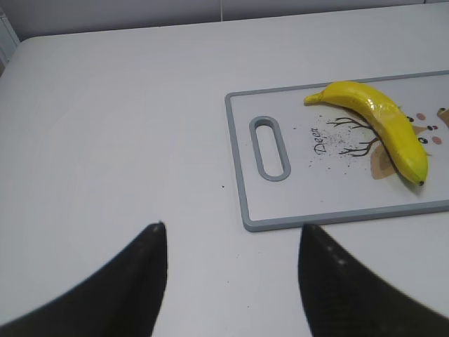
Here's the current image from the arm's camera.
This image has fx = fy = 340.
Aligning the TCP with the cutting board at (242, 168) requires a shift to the right.
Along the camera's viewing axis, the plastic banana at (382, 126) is 43 centimeters out.
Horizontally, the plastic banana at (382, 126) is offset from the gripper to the right.
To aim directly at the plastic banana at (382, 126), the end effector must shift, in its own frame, down.
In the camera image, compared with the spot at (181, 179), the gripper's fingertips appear lower.
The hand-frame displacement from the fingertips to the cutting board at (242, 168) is 2 centimeters right, 9 centimeters down and 30 centimeters forward.
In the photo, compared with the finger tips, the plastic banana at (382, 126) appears higher.
